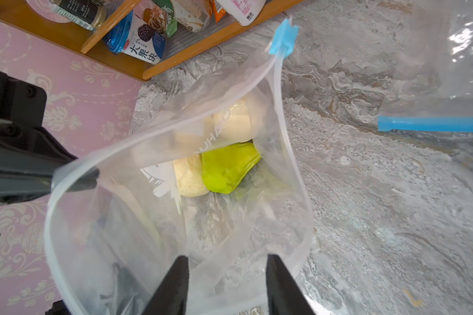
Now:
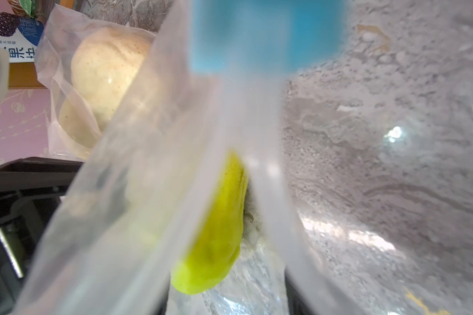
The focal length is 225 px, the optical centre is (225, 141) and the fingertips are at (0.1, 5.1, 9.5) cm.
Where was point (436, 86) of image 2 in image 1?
[440, 197]
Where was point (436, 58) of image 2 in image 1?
[442, 185]
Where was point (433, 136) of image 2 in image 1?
[433, 217]
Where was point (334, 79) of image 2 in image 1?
[394, 175]
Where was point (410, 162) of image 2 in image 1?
[421, 225]
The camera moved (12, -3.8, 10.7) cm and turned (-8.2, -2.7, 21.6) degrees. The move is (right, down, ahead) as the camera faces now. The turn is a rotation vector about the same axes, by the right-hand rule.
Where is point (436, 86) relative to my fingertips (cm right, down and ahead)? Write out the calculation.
In image 1: (440, 197)
Lens distortion: small, but non-square pixels can throw off triangulation
Depth by eye ≈ 8.4 cm
Right of the camera ≈ 7.9 cm
Down from the camera ≈ -1.9 cm
Offset = (right, down, depth) - fingertips = (7.9, -1.9, 8.4) - (0.1, 5.1, 9.5) = (7.8, -7.0, -1.1) cm
Between the fingers? no
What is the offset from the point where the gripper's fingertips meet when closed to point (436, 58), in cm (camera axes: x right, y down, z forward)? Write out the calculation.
In image 1: (442, 185)
Lens distortion: small
Corrected for the turn = (442, 185) rotated by (8.2, 2.7, -21.6) degrees = (460, 65)
Disparity in x = 460 - 436 = 24 px
Pixels from centre = 460 - 225 = 235 px
Depth = (focal length × move right - pixels from centre × move ahead) / disparity = (225 × 12 - 235 × 10.7) / 24 = (2700 - 2514.5) / 24 = 185.5 / 24 = 7.7 cm
Right of the camera ≈ 7.2 cm
Down from the camera ≈ -2.6 cm
Offset = (right, down, depth) - fingertips = (7.2, -2.6, 7.7) - (0.1, 5.1, 9.5) = (7.1, -7.7, -1.8) cm
Between the fingers? no
